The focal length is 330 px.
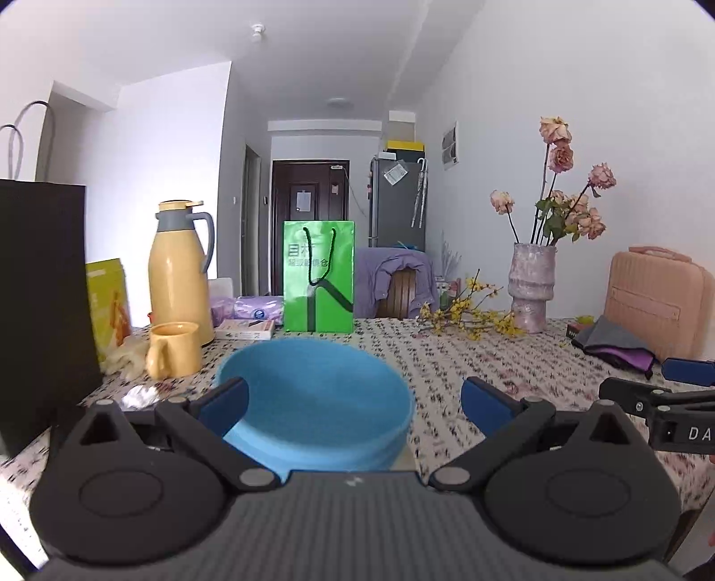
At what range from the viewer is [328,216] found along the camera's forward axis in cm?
504.0

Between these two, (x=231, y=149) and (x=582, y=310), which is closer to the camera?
(x=582, y=310)

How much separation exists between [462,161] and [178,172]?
2.493m

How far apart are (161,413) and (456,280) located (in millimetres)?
2533

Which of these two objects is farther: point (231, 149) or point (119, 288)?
point (231, 149)

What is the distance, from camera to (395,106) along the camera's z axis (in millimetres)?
3523

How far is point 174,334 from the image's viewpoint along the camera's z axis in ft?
1.827

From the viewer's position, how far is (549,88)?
3.487 feet

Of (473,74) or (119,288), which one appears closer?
(119,288)

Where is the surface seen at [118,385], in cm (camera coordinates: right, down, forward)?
(-40.0, 14.6, 44.2)

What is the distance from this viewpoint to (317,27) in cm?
205.0

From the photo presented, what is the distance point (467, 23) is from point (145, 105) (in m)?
3.071

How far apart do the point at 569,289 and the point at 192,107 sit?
331.8cm

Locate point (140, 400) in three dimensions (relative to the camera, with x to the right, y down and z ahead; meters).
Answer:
(-0.296, 0.141, 0.373)

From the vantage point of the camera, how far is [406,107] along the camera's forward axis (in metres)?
3.528

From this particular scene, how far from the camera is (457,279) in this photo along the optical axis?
2.424 m

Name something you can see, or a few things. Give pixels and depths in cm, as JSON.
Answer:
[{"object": "blue bowl", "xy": [317, 398], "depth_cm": 30.1}]

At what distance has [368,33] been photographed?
215.2 centimetres
